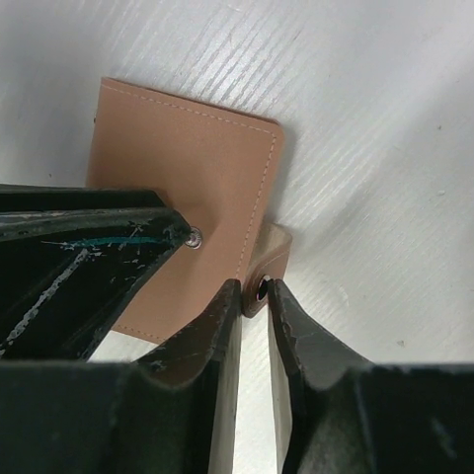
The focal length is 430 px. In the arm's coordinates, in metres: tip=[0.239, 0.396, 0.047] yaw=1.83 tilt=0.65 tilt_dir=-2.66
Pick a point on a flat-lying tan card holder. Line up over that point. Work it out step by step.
Flat-lying tan card holder: at (180, 147)
Spot straight below the gripper: (256, 278)
Gap right in the picture ~ -0.032 m
Gap up in the picture ~ 0.046 m
Picture right, in the arm's axes = (cos(yaw), sin(yaw)) = (cos(1.83), sin(1.83)) = (-0.256, 0.967)
Picture up, in the arm's axes = (-sin(yaw), cos(yaw)) = (-0.967, -0.256)
Move = gap right * picture right + gap up * picture up = -0.032 * (-0.256, 0.967) + 0.046 * (-0.967, -0.256) = (-0.036, -0.043) m
Target = tip + move = (0.239, 0.396) + (-0.036, -0.043) = (0.203, 0.353) m
Distance to move = sqrt((-0.036)**2 + (-0.043)**2) = 0.056 m
Lined up before moving (within 0.02 m)? 0.056 >= 0.02, so no
